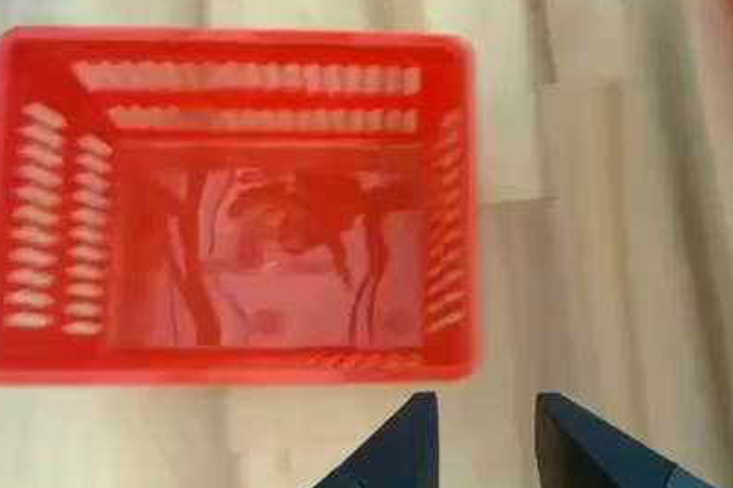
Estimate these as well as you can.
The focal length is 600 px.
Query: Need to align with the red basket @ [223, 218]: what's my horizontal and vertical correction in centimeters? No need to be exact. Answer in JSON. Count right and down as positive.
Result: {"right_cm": -10, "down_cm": -1}
